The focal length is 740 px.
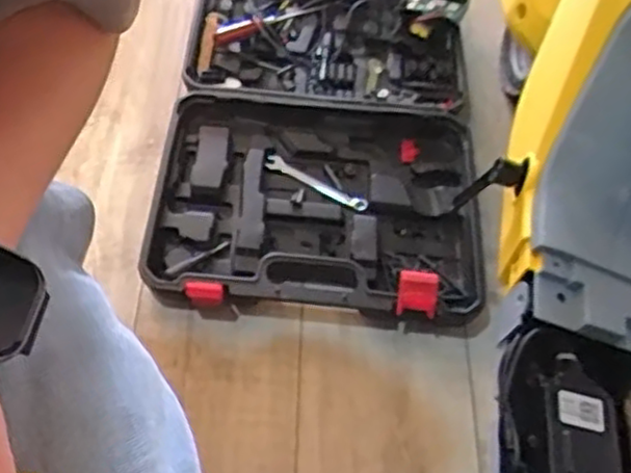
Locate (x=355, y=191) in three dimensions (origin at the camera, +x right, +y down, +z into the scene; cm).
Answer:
(5.1, -5.9, 97.9)

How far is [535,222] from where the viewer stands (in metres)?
0.64

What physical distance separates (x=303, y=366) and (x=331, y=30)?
51.9cm

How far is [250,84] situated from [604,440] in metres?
0.69

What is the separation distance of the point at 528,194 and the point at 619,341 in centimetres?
13.7

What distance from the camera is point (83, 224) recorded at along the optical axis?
40.3 cm

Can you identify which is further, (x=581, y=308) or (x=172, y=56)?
(x=172, y=56)

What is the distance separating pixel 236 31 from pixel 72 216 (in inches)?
30.87

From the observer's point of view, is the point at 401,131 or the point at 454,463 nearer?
the point at 454,463

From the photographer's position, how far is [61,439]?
0.960 feet

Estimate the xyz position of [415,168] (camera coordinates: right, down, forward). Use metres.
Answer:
(0.132, -0.091, 1.002)

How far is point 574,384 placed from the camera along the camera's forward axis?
613 mm

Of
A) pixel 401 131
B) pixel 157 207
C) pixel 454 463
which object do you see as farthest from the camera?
pixel 401 131

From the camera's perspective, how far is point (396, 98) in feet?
3.45

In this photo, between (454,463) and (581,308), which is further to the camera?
(454,463)

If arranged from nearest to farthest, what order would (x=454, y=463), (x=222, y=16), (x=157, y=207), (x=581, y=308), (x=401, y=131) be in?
1. (x=581, y=308)
2. (x=454, y=463)
3. (x=157, y=207)
4. (x=401, y=131)
5. (x=222, y=16)

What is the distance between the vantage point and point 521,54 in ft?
3.24

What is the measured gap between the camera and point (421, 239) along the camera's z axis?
96.1cm

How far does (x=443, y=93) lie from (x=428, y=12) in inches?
5.56

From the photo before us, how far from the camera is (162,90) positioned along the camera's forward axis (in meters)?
1.03

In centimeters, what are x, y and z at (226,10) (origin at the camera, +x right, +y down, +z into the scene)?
(-14.0, -35.2, 113.9)

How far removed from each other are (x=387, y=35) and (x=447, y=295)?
0.43 metres

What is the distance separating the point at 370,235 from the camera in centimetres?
92.0
